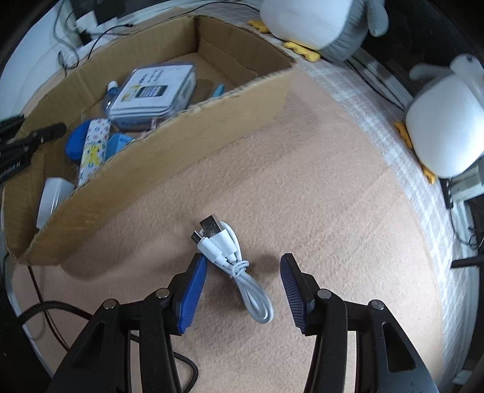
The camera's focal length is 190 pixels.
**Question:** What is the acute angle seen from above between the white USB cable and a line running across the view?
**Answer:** 53°

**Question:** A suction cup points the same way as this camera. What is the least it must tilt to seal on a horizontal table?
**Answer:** 17°

